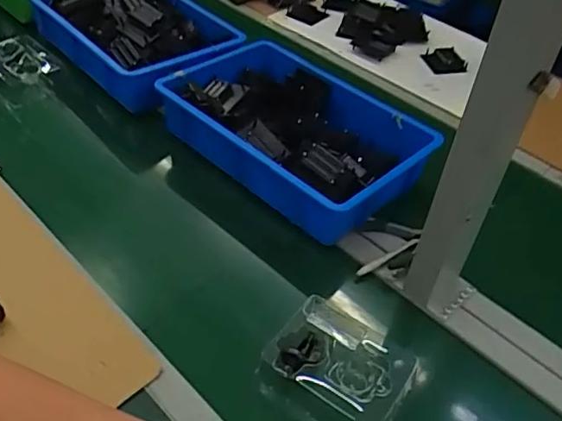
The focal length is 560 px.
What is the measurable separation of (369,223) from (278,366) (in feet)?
0.95

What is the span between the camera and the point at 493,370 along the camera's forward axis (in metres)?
0.71

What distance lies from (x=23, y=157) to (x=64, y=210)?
15.8cm

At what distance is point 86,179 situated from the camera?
3.278 feet

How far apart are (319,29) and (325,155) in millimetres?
546

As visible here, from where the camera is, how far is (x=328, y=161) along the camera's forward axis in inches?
32.21

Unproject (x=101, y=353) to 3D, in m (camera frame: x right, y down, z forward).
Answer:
(-0.218, 0.174, 0.680)

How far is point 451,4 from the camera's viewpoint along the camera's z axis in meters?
1.79

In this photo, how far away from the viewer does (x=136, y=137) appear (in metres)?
1.07

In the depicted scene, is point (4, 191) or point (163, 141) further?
point (163, 141)

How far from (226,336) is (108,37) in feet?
2.07

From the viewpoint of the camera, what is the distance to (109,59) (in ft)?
3.30

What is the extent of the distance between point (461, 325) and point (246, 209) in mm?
370

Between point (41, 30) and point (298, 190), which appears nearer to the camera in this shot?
point (298, 190)

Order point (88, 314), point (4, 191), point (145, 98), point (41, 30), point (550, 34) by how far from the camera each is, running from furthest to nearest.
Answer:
point (41, 30)
point (145, 98)
point (4, 191)
point (88, 314)
point (550, 34)

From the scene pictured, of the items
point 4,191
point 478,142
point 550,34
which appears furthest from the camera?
point 4,191

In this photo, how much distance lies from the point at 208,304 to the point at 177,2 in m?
0.73

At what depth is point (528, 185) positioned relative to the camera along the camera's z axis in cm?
98.6

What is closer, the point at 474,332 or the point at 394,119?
the point at 474,332

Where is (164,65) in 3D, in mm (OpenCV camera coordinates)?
(-210, -261, 1011)

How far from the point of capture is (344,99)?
0.97 meters

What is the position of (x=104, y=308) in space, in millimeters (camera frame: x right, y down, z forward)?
(-227, 126, 718)

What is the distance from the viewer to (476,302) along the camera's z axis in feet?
2.57
